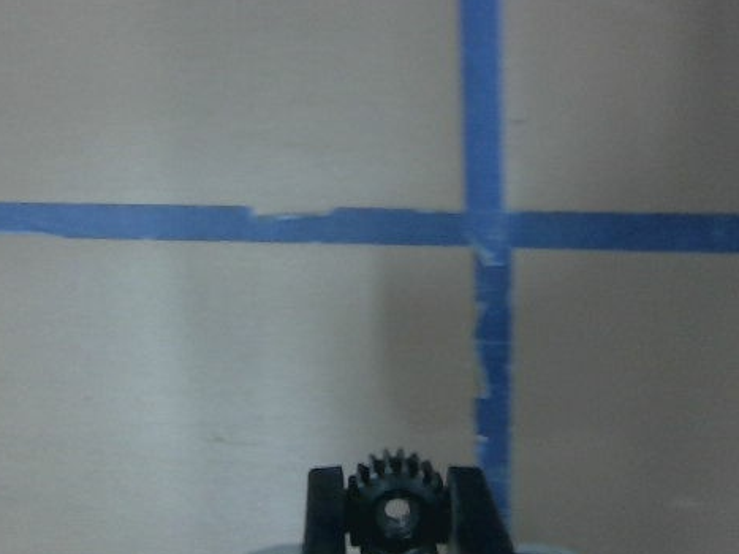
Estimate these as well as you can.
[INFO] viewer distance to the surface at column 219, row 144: 19.7 centimeters
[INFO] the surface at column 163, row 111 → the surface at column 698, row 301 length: 14.9 centimeters
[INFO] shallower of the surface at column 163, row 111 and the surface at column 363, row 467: the surface at column 363, row 467
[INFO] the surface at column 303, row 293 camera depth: 20.4 centimeters
